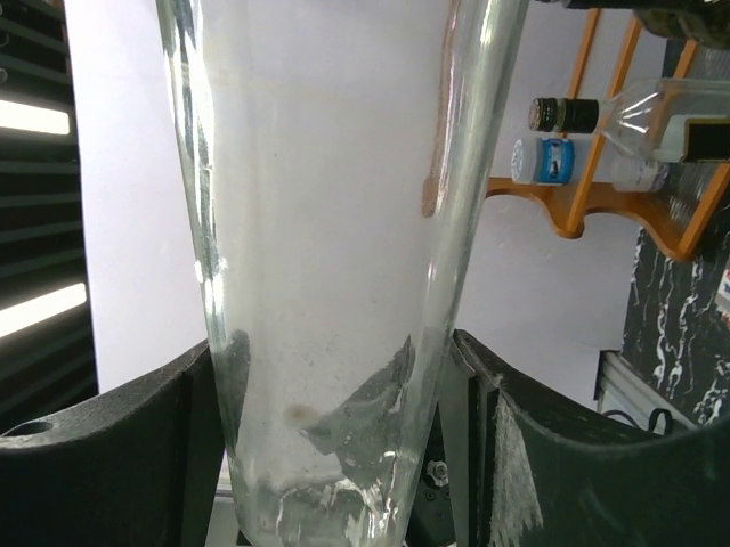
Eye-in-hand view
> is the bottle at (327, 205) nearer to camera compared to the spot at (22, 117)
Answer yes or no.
yes
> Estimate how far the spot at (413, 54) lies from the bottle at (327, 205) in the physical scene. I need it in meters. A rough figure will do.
roughly 0.03 m
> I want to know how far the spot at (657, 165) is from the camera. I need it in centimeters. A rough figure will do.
67 cm.
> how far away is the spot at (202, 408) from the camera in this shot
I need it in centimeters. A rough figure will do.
10 cm.
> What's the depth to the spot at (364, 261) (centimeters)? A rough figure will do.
It's 9 cm away.
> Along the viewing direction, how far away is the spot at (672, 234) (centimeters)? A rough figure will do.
About 65 cm from the camera.
